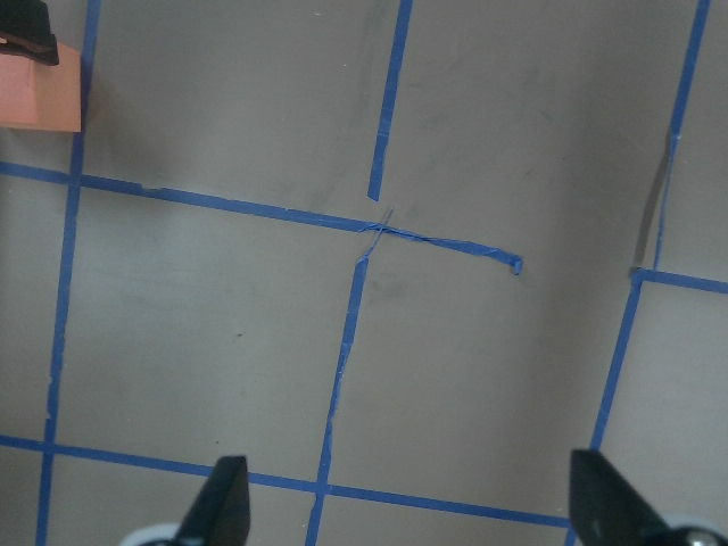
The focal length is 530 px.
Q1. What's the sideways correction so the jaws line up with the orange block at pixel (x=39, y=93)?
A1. Left: 10 inches.

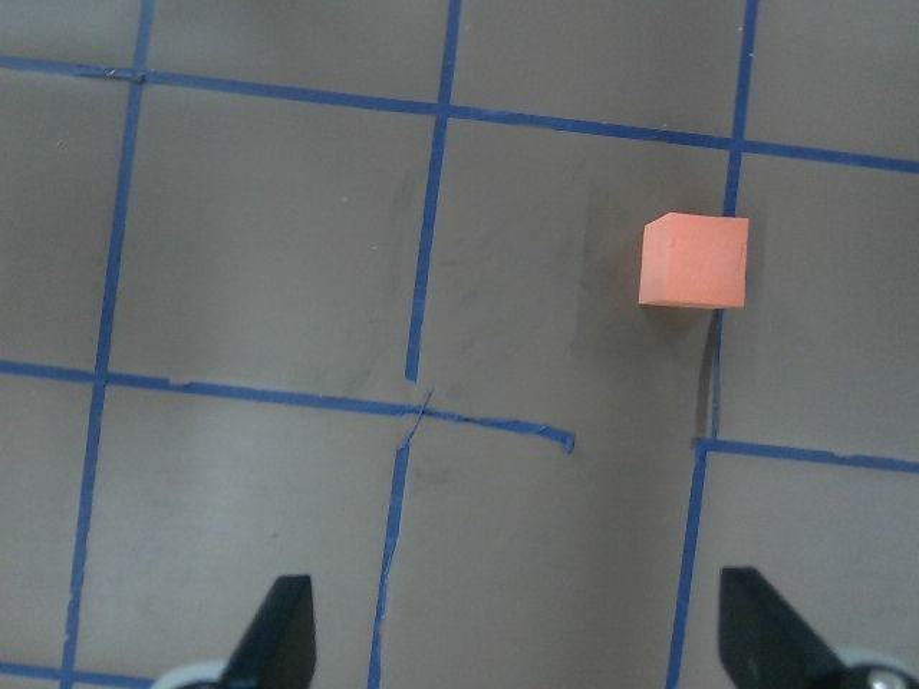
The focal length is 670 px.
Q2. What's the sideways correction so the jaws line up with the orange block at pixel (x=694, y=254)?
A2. Right: 6 inches.

